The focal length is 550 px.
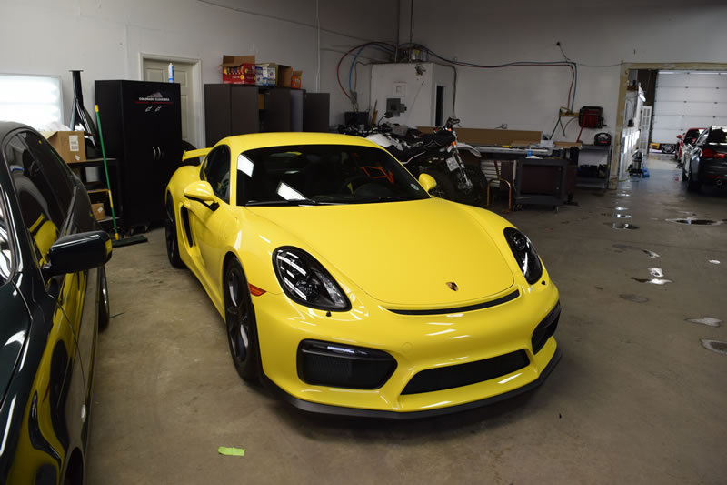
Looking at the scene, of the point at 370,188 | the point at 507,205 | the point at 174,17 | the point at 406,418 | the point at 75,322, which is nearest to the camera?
the point at 75,322

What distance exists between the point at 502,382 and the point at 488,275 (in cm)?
44

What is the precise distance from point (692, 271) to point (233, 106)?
5610 millimetres

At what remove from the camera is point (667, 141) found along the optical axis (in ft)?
68.3

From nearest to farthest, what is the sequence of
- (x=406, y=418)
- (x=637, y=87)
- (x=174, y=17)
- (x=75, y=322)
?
1. (x=75, y=322)
2. (x=406, y=418)
3. (x=174, y=17)
4. (x=637, y=87)

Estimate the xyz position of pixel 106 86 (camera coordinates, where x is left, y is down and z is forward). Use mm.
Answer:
(2580, -1562, 5531)

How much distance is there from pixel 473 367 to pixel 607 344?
1.42 m

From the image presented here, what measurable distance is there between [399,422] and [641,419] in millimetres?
1053

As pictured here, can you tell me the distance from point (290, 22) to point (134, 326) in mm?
6915

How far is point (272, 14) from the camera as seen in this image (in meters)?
8.47

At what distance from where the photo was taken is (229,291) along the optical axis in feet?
8.77

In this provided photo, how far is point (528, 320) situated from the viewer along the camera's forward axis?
2184 mm

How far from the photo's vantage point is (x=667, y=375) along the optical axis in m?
2.79

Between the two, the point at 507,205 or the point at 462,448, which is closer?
the point at 462,448

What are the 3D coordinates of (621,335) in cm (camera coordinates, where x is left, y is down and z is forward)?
(-153, 55, 327)

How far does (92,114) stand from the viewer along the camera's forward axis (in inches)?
231

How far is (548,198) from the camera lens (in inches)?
302

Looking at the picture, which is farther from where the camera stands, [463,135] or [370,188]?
[463,135]

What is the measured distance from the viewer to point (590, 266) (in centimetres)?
478

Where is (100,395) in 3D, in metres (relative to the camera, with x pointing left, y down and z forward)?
(1.19, 0.69, 2.48)

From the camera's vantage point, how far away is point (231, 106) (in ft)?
23.9

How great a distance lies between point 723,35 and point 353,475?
420 inches

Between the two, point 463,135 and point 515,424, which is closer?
point 515,424
